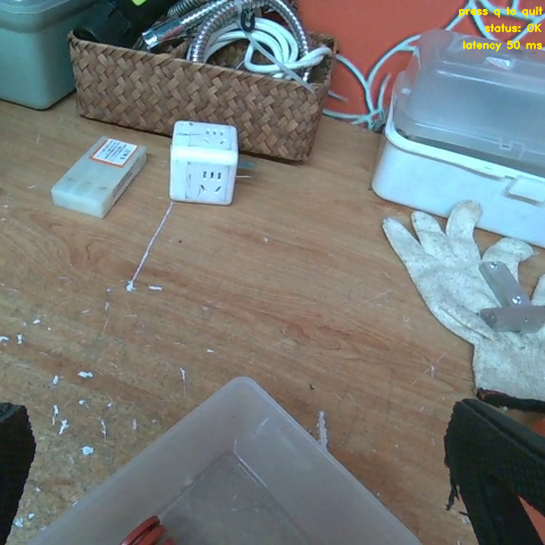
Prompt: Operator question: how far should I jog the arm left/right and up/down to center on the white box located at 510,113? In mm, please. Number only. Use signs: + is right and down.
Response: (+224, -25)

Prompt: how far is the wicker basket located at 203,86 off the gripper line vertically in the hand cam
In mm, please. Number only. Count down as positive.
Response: -39

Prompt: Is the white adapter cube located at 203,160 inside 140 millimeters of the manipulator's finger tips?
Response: no

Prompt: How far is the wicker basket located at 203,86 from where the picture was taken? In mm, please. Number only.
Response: 426

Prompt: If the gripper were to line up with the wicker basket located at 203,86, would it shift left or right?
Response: left

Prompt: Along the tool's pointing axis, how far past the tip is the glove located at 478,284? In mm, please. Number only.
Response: 268

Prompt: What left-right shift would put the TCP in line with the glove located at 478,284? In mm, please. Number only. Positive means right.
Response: +206

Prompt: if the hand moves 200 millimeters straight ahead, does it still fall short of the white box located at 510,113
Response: yes

